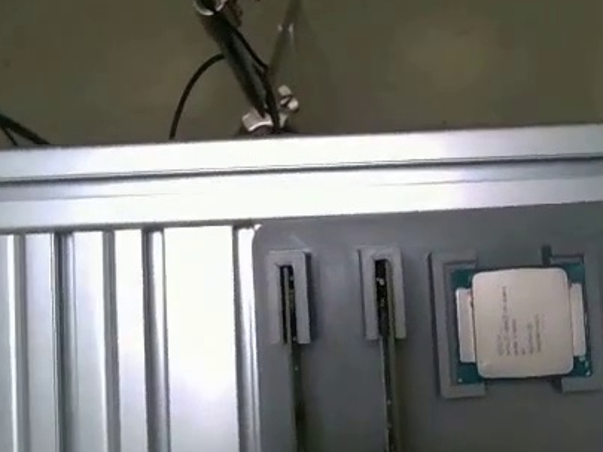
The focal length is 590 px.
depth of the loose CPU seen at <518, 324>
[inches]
8.7 inches

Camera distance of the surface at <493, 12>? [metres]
1.126 metres

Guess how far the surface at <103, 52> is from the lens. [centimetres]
116.8 centimetres

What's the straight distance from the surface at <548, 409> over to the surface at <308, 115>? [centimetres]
93.3 centimetres

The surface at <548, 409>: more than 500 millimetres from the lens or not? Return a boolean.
false

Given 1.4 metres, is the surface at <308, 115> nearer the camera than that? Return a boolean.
true

